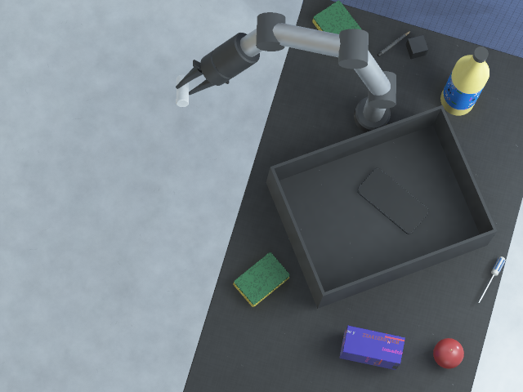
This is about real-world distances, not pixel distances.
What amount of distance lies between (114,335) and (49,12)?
0.873m

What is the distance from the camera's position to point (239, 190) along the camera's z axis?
519.8 cm

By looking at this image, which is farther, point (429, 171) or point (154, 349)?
point (154, 349)

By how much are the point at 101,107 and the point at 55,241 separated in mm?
374

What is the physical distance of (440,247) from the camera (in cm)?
441.2

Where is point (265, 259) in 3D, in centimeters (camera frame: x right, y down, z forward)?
(1.0, 13.5, 435.1)

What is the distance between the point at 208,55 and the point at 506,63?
711 millimetres

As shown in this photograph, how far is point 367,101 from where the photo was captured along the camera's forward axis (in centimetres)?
437.5

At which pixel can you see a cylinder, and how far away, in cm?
(182,93), 433.8 cm

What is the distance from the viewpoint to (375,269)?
4.388 m

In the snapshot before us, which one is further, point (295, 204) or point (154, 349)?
point (154, 349)

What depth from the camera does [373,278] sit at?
14.030 feet

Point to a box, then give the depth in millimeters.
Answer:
(372, 348), 4272 millimeters

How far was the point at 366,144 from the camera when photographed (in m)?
4.425

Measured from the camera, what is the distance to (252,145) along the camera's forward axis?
5234 mm

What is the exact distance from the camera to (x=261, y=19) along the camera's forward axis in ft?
13.690

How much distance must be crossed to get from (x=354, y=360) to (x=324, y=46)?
69.6 centimetres

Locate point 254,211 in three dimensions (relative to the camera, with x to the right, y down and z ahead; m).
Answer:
(-0.015, 0.033, 4.407)
